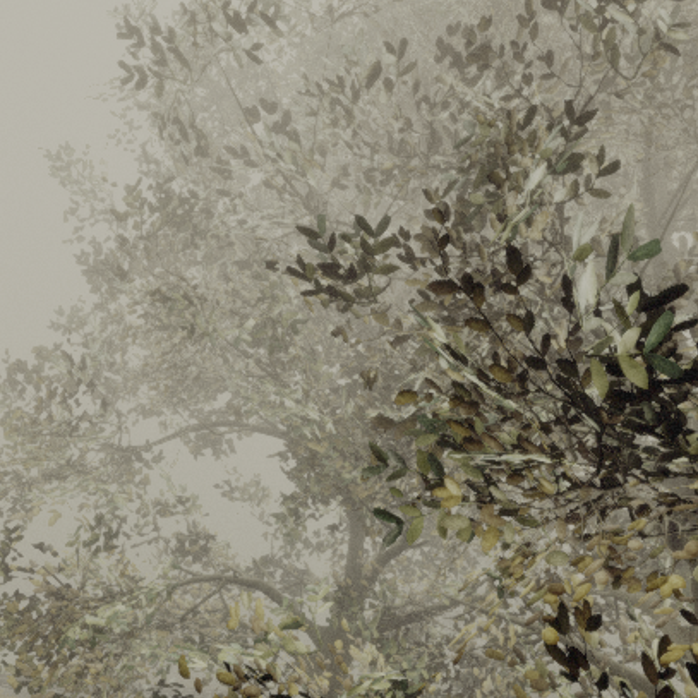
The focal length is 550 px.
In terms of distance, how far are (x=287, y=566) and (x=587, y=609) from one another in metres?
11.0

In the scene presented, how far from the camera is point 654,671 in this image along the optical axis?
2622 mm

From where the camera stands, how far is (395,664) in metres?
7.70

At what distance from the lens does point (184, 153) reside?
7.18 m

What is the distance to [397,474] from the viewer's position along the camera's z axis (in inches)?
125

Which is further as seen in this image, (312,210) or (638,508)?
(312,210)

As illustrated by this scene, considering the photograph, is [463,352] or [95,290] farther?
[95,290]

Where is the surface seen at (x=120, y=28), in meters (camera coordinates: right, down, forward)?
(-3.66, -5.01, 9.35)

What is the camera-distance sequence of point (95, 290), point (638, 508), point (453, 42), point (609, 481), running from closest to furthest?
point (638, 508)
point (609, 481)
point (453, 42)
point (95, 290)

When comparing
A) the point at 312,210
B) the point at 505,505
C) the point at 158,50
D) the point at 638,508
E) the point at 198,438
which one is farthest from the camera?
the point at 198,438

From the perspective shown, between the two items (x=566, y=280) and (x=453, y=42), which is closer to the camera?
(x=566, y=280)

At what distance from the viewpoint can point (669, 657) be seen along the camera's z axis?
2090mm

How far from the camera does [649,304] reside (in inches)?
90.7

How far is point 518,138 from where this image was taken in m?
3.62

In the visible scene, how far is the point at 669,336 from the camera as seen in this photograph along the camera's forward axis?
9.17 ft

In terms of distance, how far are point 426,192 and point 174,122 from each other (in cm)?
457

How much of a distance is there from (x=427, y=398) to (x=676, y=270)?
10.4 ft

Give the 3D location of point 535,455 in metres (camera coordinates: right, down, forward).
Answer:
(0.90, 0.53, 2.64)

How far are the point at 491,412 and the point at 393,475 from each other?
2.48 ft

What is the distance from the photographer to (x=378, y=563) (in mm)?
9326

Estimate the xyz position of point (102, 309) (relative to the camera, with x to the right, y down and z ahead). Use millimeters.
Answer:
(-5659, -825, 12523)

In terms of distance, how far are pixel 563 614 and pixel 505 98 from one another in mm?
3514
